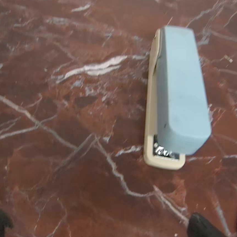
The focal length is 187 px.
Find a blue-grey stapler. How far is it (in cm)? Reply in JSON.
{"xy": [176, 95], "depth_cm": 15.6}
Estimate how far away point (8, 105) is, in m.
0.223
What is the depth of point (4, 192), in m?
0.184
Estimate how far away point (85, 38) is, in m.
0.266
